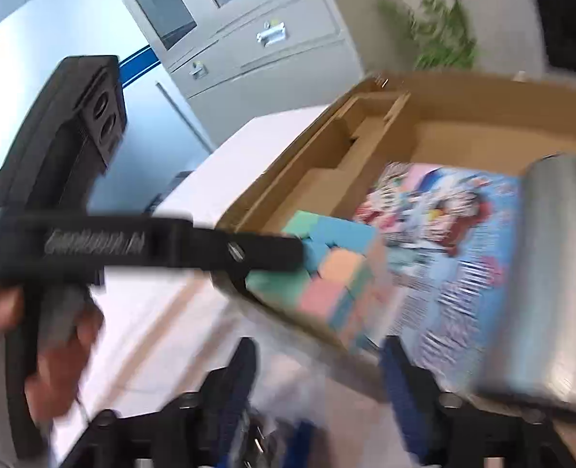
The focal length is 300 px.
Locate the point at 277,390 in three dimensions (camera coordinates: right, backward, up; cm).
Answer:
(-1.3, -26.0, -15.2)

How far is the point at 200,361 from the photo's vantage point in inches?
12.80

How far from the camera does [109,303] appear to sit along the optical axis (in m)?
0.509

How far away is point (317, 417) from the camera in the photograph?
8.99 inches

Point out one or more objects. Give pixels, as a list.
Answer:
- grey cabinet (230, 12)
- cube (332, 277)

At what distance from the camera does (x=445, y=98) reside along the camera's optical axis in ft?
1.188

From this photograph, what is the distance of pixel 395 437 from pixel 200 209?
52.2 cm

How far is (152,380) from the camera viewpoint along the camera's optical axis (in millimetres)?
337

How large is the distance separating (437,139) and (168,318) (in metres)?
0.472

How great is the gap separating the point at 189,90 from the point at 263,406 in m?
1.223

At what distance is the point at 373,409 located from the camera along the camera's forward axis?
21.3 cm

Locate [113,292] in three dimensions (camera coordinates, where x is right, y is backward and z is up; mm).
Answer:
(-359, -521, -109)

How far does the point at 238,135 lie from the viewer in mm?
771

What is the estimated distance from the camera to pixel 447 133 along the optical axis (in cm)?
37.5
